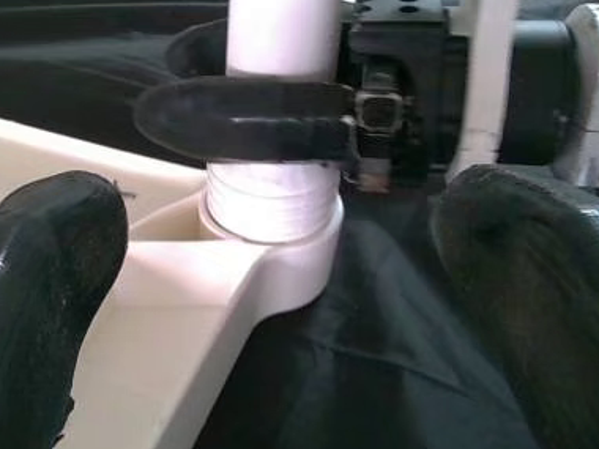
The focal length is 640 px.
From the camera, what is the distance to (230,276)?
0.21m

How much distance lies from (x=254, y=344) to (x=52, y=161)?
0.11 metres

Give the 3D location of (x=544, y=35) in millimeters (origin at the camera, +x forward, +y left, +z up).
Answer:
(186, -70, 55)

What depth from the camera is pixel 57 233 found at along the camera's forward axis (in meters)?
0.08

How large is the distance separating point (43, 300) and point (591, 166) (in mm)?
168

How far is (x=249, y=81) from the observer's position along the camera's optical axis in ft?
0.60

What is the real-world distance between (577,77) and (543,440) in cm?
13.6

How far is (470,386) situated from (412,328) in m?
0.03

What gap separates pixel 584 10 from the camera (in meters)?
0.19

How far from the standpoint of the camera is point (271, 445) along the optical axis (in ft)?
0.67

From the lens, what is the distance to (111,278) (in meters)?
0.10

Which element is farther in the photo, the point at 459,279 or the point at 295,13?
the point at 295,13

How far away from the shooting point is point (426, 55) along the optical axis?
0.587 feet

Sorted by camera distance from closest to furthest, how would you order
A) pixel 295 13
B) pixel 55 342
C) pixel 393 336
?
pixel 55 342 → pixel 295 13 → pixel 393 336

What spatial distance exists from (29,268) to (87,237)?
0.02 metres

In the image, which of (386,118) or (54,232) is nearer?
(54,232)

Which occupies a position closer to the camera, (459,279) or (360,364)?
(459,279)

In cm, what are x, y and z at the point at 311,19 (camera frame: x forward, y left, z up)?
(17.9, -0.4, 5.9)

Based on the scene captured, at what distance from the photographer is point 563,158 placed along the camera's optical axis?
0.644ft

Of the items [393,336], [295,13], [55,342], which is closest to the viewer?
[55,342]

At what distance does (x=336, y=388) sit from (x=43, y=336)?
0.549 ft

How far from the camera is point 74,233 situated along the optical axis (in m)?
0.08

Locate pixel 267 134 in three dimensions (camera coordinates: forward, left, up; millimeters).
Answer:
(183, 9, 26)
